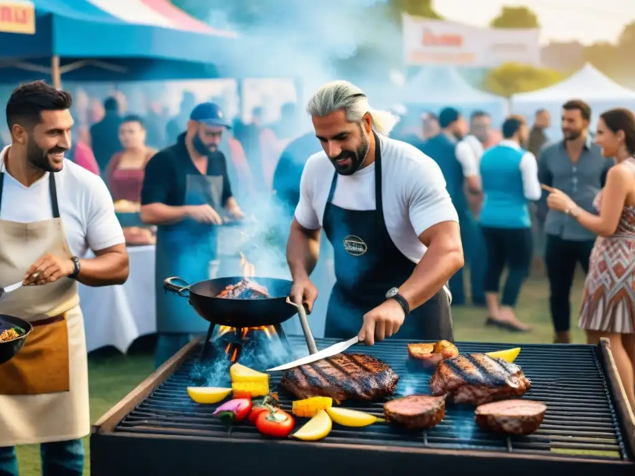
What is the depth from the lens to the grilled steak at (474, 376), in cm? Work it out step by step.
Opposite edges: (429, 381), (530, 382)
True size across the line of sight ≈ 36.6 cm
Size in the image = √((530 − 429)² + (382 − 381)²) = 101 px
Focal length ≈ 690 px
Depth = focal length × true size ÷ size in the image = 690 × 36.6 ÷ 101 = 250.0 cm
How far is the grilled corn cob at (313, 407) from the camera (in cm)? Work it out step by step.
Opposite edges: (291, 411), (332, 403)
True size across the line of sight ≈ 14.4 cm
Size in the image = √((332 − 291)² + (411 − 403)²) = 42 px
Depth = focal length × true size ÷ size in the image = 690 × 14.4 ÷ 42 = 236.6 cm
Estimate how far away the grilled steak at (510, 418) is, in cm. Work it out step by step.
Opposite edges: (474, 412), (543, 419)
True size across the line of sight ≈ 22.1 cm
Size in the image = √((543 − 474)² + (419 − 412)²) = 69 px
Depth = focal length × true size ÷ size in the image = 690 × 22.1 ÷ 69 = 221.0 cm
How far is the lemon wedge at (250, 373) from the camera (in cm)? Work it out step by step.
Opposite edges: (229, 374), (268, 375)
True size across the line of sight ≈ 15.0 cm
Size in the image = √((268 − 229)² + (375 − 374)²) = 39 px
Depth = focal length × true size ÷ size in the image = 690 × 15.0 ÷ 39 = 265.4 cm
